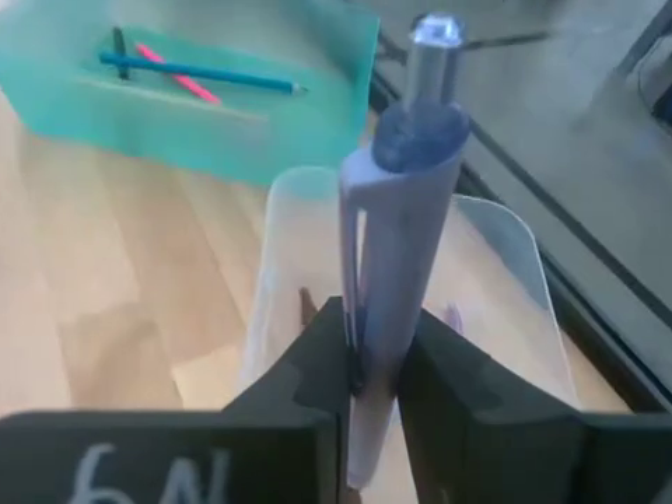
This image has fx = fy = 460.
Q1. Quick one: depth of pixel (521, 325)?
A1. 31.2 cm.

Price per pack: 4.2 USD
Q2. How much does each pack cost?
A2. Each pack costs 4.2 USD.

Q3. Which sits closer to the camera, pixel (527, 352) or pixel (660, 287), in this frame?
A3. Pixel (527, 352).

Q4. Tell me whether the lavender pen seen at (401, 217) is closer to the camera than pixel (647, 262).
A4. Yes.

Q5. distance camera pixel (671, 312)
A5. 155.0 cm.

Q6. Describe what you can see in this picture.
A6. A dark gripper holds a pale purple-blue pen over a clear plastic container on a wooden surface, with a teal container holding a few slim items behind it.

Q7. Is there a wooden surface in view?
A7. Yes, there is.

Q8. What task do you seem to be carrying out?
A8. You seem to be moving pens into or out of a container.

